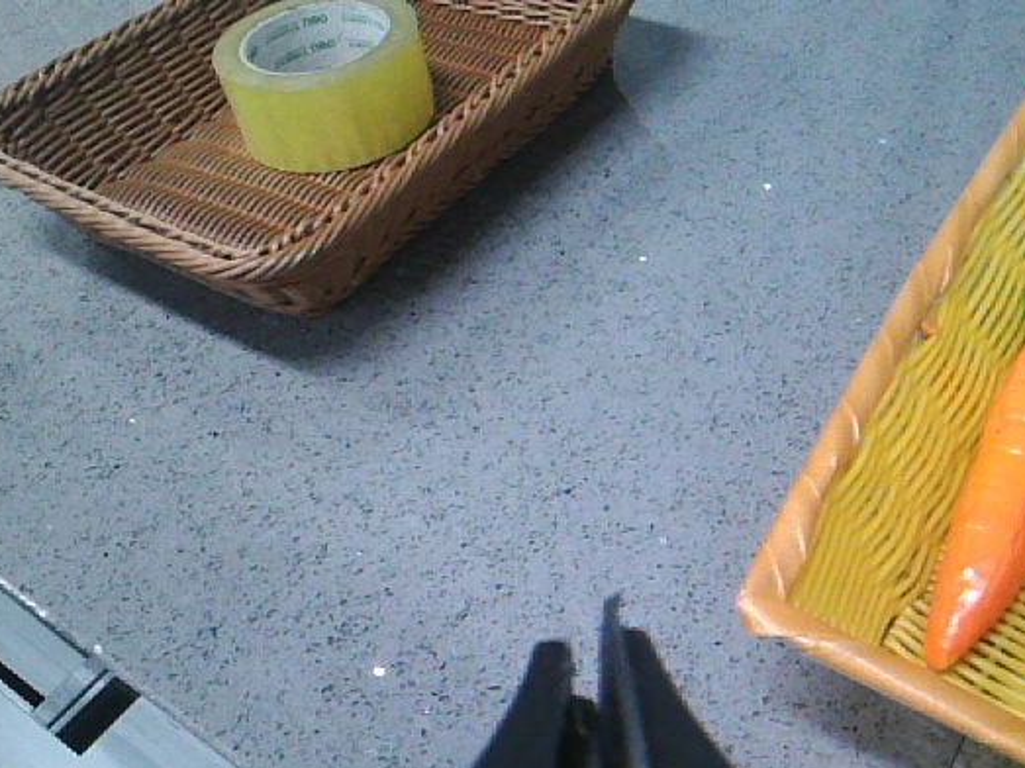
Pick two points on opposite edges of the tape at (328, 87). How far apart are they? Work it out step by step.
True size ~ 10.5 cm
Edge pixels: (229, 105), (424, 58)
Size in pixels = sqrt((424 - 229)**2 + (105 - 58)**2) = 201 px
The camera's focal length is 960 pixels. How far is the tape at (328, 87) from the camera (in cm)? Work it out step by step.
Distance = focal length * true size / size in pixels = 960 * 10.5 / 201 = 50.1 cm
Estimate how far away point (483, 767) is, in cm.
8.4
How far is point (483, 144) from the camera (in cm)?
47.4
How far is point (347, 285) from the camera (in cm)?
45.2
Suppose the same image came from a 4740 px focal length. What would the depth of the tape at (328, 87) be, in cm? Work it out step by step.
Distance = focal length * true size / size in pixels = 4740 * 10.5 / 201 = 247.6 cm
